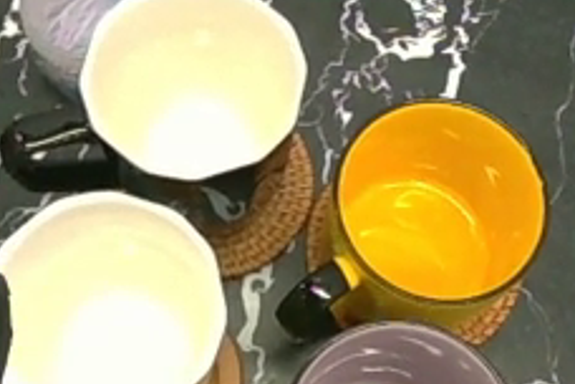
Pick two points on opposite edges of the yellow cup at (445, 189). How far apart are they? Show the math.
Real size ≈ 9.4 cm
Edge pixels: (390, 319), (479, 110)
Size in the image = sqrt((479 - 390)^2 + (319 - 110)^2) = 227 px
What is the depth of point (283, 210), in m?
0.479
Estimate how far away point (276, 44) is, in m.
0.384
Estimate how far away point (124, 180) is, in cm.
39.1
